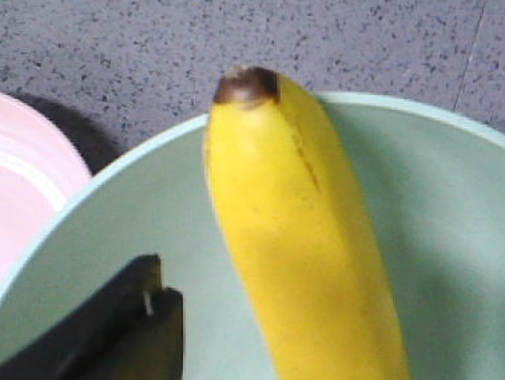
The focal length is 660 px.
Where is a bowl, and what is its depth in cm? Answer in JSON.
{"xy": [456, 190], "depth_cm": 20.3}
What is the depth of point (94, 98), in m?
0.310
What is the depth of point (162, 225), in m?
0.213
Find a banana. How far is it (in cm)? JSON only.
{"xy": [286, 194], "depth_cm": 16.1}
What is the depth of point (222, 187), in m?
0.164
